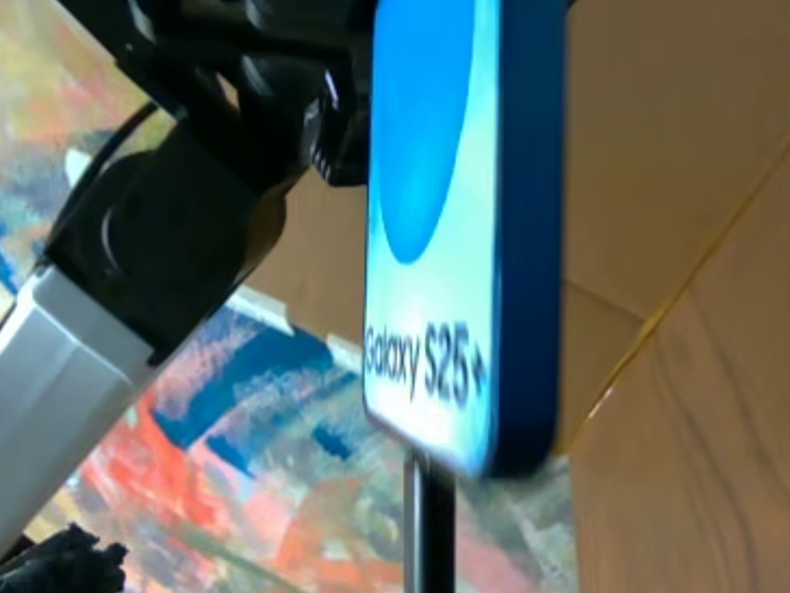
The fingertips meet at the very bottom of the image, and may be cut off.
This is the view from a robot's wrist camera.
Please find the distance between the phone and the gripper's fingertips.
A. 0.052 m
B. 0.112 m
A.
